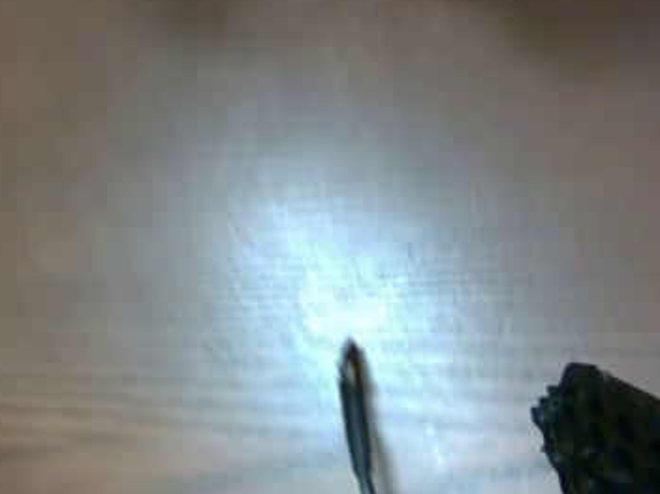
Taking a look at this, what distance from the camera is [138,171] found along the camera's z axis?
7.07 inches

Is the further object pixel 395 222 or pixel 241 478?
pixel 241 478

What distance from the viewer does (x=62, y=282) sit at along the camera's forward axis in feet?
0.647

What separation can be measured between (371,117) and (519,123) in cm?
3.8

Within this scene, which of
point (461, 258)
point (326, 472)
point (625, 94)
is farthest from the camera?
point (326, 472)

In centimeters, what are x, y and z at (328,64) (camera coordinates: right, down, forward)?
(-0.1, -4.9, 16.4)

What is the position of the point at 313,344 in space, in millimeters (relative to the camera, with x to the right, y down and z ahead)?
(-6, 31, 200)

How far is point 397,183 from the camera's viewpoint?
17.7cm

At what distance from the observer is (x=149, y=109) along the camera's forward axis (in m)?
0.171

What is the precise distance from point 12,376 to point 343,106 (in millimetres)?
158

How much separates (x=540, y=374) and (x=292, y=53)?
12.1 centimetres

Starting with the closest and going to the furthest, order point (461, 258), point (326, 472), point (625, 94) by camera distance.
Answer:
point (625, 94)
point (461, 258)
point (326, 472)

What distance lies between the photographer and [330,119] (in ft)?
0.558

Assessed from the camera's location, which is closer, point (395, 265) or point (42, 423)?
point (395, 265)

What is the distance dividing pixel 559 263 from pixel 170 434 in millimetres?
142

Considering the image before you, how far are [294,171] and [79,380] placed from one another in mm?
114

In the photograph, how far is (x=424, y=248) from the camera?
18.5 centimetres

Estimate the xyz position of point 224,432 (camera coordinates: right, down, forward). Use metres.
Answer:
(-0.038, 0.067, 0.218)

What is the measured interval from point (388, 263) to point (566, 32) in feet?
0.249

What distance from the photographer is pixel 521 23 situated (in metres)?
0.158

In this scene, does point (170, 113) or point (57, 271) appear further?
point (57, 271)

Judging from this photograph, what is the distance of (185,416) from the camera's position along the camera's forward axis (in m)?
0.217

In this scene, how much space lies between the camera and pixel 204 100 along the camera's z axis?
0.557 feet
